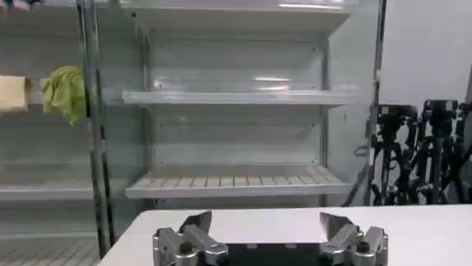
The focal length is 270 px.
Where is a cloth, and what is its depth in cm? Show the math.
Position in the image: (62, 86)
Edges: (60, 68), (65, 117)
Span in the image = √((65 − 60)² + (117 − 68)²) = 49 px
Actual span ≈ 17.8 cm
Distance = focal length × actual span ÷ span in the image = 270 × 17.8 ÷ 49 = 98.1 cm
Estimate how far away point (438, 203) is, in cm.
125.5
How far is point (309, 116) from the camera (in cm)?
141.1
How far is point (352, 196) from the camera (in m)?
1.105
